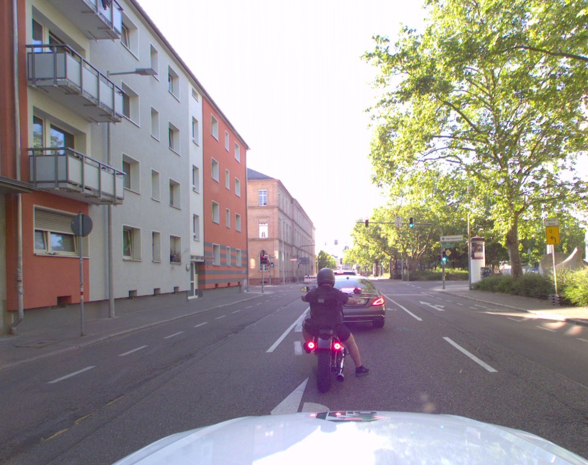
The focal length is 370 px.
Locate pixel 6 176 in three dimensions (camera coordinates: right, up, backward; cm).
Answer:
(-715, 132, -1065)

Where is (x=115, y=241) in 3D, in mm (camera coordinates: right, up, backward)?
(-6449, -392, -14717)

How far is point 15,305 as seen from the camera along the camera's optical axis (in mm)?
10410

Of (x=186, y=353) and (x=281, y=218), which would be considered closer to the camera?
(x=186, y=353)

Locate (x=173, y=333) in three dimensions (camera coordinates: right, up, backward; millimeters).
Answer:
(-3238, -2774, -10487)

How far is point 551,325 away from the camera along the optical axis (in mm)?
9260

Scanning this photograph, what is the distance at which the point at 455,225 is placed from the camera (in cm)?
4747

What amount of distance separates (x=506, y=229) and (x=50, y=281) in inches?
907

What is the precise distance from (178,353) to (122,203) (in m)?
7.31

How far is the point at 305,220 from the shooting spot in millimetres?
77857

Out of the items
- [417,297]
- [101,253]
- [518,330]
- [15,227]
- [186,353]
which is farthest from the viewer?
[417,297]

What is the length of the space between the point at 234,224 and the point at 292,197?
32261 millimetres

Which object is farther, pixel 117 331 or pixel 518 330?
pixel 117 331

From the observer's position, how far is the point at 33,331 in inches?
436

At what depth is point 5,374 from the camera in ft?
22.4

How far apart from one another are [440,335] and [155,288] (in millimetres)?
13128

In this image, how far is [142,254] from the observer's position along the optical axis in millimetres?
16499

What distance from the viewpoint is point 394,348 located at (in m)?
6.95

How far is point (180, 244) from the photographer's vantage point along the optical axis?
20.1 m

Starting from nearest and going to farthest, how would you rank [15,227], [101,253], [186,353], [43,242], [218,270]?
[186,353] → [15,227] → [43,242] → [101,253] → [218,270]

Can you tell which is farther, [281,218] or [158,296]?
[281,218]

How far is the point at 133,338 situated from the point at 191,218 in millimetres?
12196

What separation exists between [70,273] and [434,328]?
11.0 m
